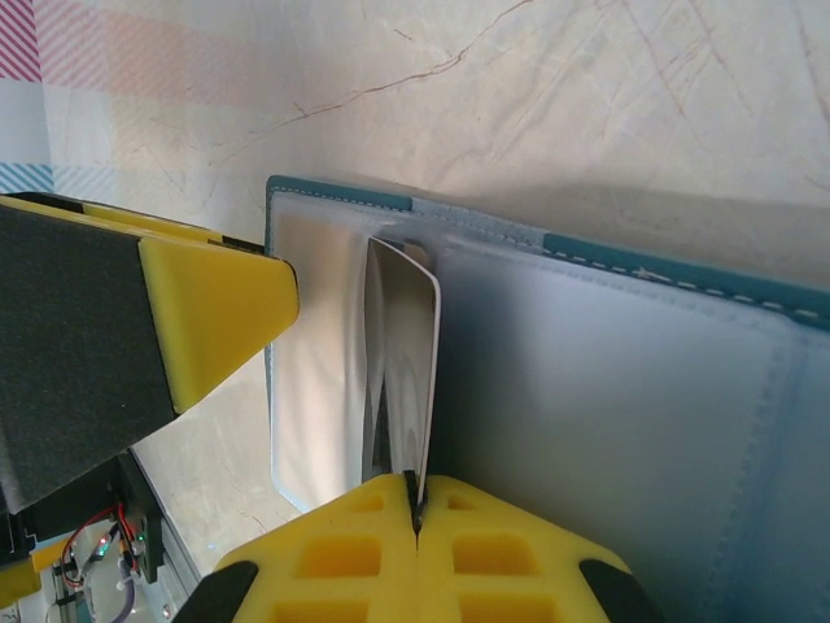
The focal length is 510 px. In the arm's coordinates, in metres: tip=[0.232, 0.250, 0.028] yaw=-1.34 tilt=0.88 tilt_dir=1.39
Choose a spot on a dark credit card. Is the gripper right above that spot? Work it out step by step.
Dark credit card: pixel (405, 364)
Where the gripper would land: (469, 481)
Error right in the image ~ -0.013 m
Error up in the image ~ 0.023 m
Image right, in the arm's axes = (cos(yaw), sin(yaw)) = (cos(-1.34), sin(-1.34)) = (0.229, -0.973)
Image up, in the arm's axes = (-sin(yaw), cos(yaw)) = (0.973, 0.229)
Move = error right * image right + error up * image up = -0.013 * (0.229, -0.973) + 0.023 * (0.973, 0.229) = (0.019, 0.018) m
Goal = tip + move = (0.232, 0.250) + (0.019, 0.018) = (0.251, 0.268) m
Length of the move = sqrt(0.019**2 + 0.018**2) = 0.026 m
Lined up (within 0.02 m)? 0.026 >= 0.02, so no
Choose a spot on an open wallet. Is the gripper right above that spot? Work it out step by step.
Open wallet: pixel (623, 390)
Where the gripper would land: (469, 481)
Error right in the image ~ 0.030 m
Error up in the image ~ 0.025 m
Image right, in the arm's axes = (cos(yaw), sin(yaw)) = (cos(-1.34), sin(-1.34)) = (0.229, -0.973)
Image up, in the arm's axes = (-sin(yaw), cos(yaw)) = (0.973, 0.229)
Move = error right * image right + error up * image up = 0.030 * (0.229, -0.973) + 0.025 * (0.973, 0.229) = (0.031, -0.023) m
Goal = tip + move = (0.232, 0.250) + (0.031, -0.023) = (0.263, 0.227) m
Length of the move = sqrt(0.031**2 + (-0.023)**2) = 0.039 m
Lined up (within 0.02 m)? 0.039 >= 0.02, so no
